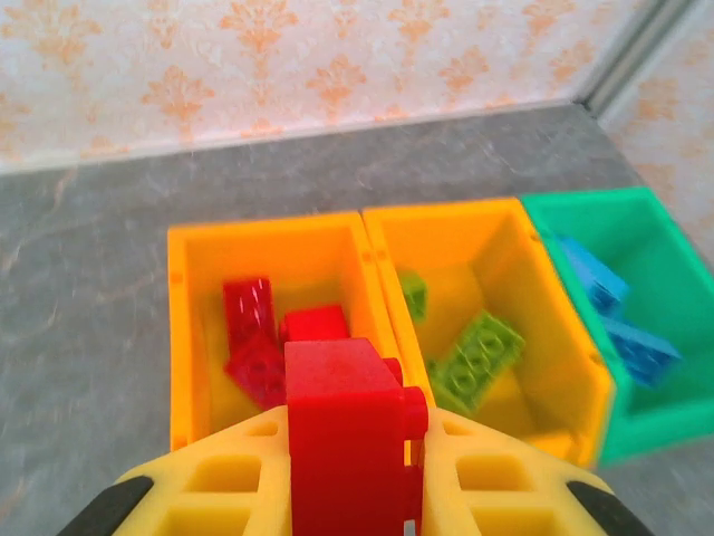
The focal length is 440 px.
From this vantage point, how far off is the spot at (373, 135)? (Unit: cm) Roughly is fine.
Approx. 44 cm.
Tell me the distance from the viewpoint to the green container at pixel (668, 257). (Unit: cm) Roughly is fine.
Approx. 33 cm.
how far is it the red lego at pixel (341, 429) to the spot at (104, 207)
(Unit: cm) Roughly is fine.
Approx. 35 cm.
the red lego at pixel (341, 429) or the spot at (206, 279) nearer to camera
The red lego at pixel (341, 429).
